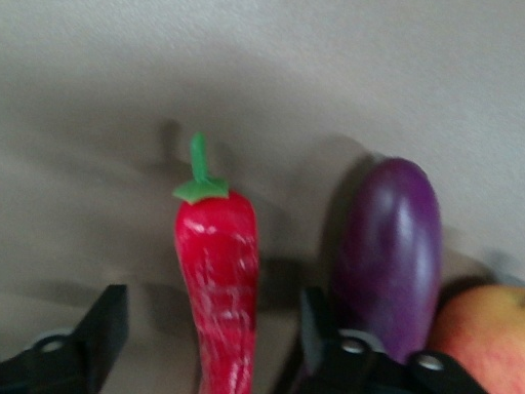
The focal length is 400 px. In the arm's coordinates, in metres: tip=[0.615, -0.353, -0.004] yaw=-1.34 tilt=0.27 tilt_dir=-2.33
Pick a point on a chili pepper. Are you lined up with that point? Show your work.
Chili pepper: pixel (214, 222)
Spot straight below the gripper: (215, 302)
Error right in the picture ≈ 0.000 m
Error up in the picture ≈ 0.043 m
Picture right, in the arm's axes = (cos(yaw), sin(yaw)) = (cos(-1.34), sin(-1.34)) = (0.229, -0.973)
Picture up, in the arm's axes = (-sin(yaw), cos(yaw)) = (0.973, 0.229)
Move = error right × picture right + error up × picture up = 0.000 × (0.229, -0.973) + 0.043 × (0.973, 0.229) = (0.042, 0.010) m
Target = tip + move = (0.615, -0.353) + (0.042, 0.010) = (0.657, -0.343) m
Distance to move = √(0.042² + 0.010²) = 0.043 m
Lined up (within 0.02 m)? 0.043 ≥ 0.02, so no
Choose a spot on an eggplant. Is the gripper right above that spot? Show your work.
Eggplant: pixel (386, 275)
Spot straight below the gripper: (215, 302)
Error right in the picture ≈ 0.058 m
Error up in the picture ≈ 0.027 m
Picture right, in the arm's axes = (cos(yaw), sin(yaw)) = (cos(-1.34), sin(-1.34)) = (0.229, -0.973)
Picture up, in the arm's axes = (-sin(yaw), cos(yaw)) = (0.973, 0.229)
Move = error right × picture right + error up × picture up = 0.058 × (0.229, -0.973) + 0.027 × (0.973, 0.229) = (0.040, -0.050) m
Target = tip + move = (0.615, -0.353) + (0.040, -0.050) = (0.655, -0.403) m
Distance to move = √(0.040² + (-0.050)²) = 0.064 m
Lined up (within 0.02 m)? 0.064 ≥ 0.02, so no
